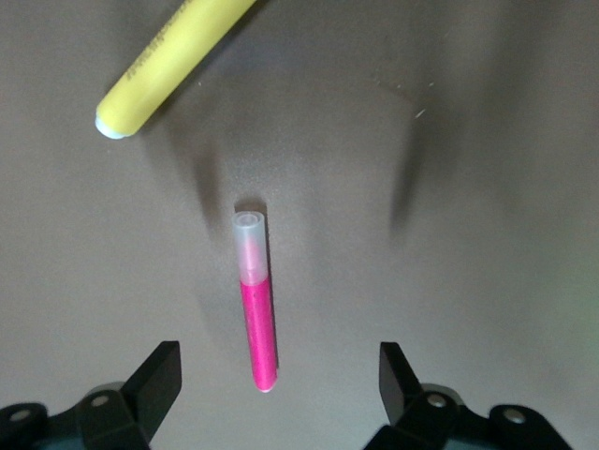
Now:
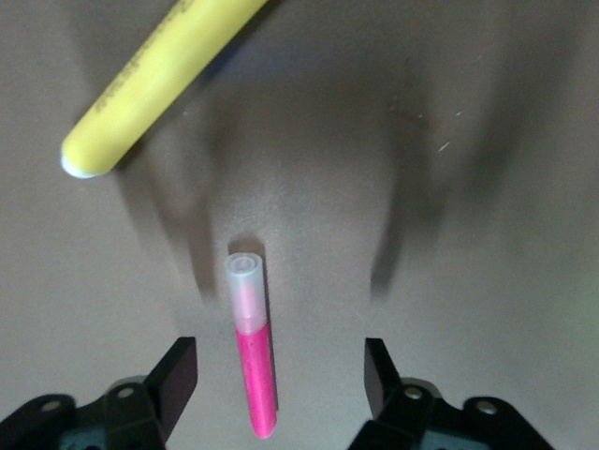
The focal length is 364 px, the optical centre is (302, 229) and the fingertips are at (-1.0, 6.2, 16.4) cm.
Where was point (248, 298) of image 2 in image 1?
[251, 250]
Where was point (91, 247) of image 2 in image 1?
[114, 205]
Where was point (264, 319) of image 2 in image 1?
[266, 272]
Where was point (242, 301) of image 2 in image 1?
[246, 253]
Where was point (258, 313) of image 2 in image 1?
[261, 265]
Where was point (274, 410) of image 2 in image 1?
[275, 364]
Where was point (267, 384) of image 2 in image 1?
[268, 337]
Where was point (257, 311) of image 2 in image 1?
[260, 263]
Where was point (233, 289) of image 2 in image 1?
[238, 241]
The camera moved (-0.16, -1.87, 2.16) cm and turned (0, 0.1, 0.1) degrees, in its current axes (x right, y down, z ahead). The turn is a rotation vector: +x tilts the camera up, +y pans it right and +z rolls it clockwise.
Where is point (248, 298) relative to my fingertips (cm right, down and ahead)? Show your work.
In image 1: (251, 250)
Lens distortion: small
Corrected for the turn = (251, 250) rotated by (0, -0.1, -0.1) degrees = (250, 250)
Shift in y = 250 − 298 = -48 px
Pixels from centre = 250 − 229 = 21 px
Depth = (focal length × move down − pixels from centre × move ahead) ÷ shift = (364 × (-1.87) − 21 × 2.16) ÷ (-48) = (-680.68 − 45.36) ÷ (-48) = -726.04 ÷ (-48) = 15.1 cm
Right of the camera = (x − centre x) × depth ÷ focal length = (248 − 302) × 15.1 ÷ 364 = -2.2 cm
Down from the camera = (y − centre y) × depth ÷ focal length = (298 − 229) × 15.1 ÷ 364 = 2.9 cm
Offset = (right, down, depth) − fingertips = (-2.2, 2.9, 15.1) − (-1.0, 6.2, 16.4) = (-1.2, -3.3, -1.3) cm
Would closing now pinch that exact spot? no
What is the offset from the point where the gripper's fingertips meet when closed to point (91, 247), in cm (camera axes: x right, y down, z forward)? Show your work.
In image 1: (114, 205)
Lens distortion: small
Corrected for the turn = (114, 205) rotated by (0, -0.1, -0.1) degrees = (113, 205)
Shift in y = 205 − 247 = -42 px
Pixels from centre = 205 − 229 = -24 px
Depth = (focal length × move down − pixels from centre × move ahead) ÷ shift = (364 × (-1.87) − (-24) × 2.16) ÷ (-42) = (-680.68 − (-51.84)) ÷ (-42) = -628.84 ÷ (-42) = 15.0 cm
Right of the camera = (x − centre x) × depth ÷ focal length = (91 − 302) × 15.0 ÷ 364 = -8.7 cm
Down from the camera = (y − centre y) × depth ÷ focal length = (247 − 229) × 15.0 ÷ 364 = 0.7 cm
Offset = (right, down, depth) − fingertips = (-8.7, 0.7, 15.0) − (-1.0, 6.2, 16.4) = (-7.7, -5.5, -1.4) cm
Would closing now pinch that exact spot? no
